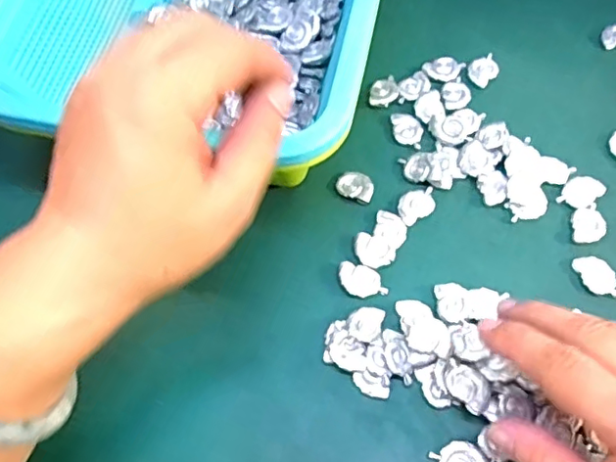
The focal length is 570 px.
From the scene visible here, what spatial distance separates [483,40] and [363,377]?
0.254 meters

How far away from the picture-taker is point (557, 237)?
1.064 feet

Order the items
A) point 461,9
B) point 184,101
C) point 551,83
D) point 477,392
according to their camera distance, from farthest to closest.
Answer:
point 461,9, point 551,83, point 477,392, point 184,101

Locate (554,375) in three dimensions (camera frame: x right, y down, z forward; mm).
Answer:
(95, 56, 215)

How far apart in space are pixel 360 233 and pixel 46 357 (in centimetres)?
17.9

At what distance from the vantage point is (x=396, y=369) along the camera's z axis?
0.952 feet

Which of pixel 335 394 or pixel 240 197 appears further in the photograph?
pixel 335 394

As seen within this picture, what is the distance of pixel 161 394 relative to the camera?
0.301 m

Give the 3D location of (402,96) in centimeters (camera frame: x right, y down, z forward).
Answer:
(6.2, -8.9, 37.5)

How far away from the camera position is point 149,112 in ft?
0.610

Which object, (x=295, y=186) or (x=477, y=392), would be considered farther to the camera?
(x=295, y=186)

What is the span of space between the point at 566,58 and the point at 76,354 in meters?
0.354

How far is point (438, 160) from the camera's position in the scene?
342mm

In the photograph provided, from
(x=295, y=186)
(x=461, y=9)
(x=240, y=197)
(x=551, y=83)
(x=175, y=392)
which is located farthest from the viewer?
(x=461, y=9)

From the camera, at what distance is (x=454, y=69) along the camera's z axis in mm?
381

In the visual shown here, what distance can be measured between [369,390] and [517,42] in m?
0.266

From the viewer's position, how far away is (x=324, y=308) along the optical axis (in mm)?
311

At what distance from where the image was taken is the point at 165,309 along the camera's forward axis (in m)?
0.309

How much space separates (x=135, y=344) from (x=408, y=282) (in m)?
0.149

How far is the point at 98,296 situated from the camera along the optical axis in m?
0.197

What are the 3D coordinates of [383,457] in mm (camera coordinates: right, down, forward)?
(37, 111, 280)

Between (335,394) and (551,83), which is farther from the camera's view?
(551,83)

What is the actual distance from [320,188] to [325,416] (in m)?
0.132
